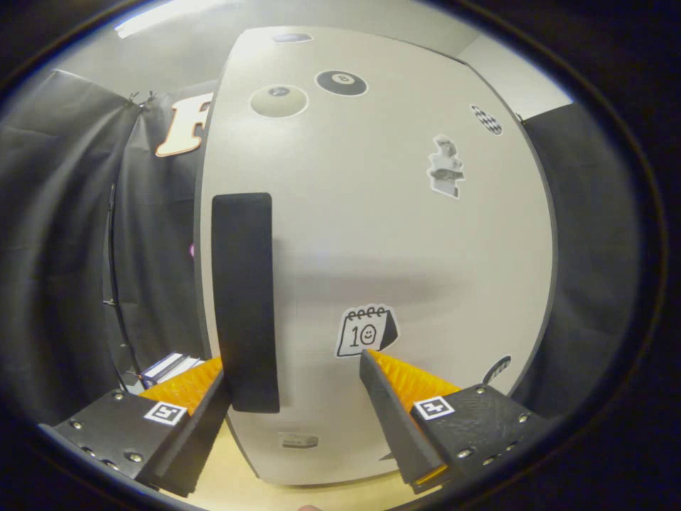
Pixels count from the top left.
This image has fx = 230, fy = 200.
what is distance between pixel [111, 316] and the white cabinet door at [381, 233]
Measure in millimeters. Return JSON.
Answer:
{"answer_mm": 836}
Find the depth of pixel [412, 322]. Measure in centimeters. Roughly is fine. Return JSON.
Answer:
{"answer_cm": 16}
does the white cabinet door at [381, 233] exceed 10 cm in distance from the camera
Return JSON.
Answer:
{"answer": true}
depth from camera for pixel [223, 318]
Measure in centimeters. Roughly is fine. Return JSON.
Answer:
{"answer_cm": 10}
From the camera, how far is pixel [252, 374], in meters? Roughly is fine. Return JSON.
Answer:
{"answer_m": 0.10}
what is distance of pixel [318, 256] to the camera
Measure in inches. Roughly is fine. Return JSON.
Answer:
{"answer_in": 6}
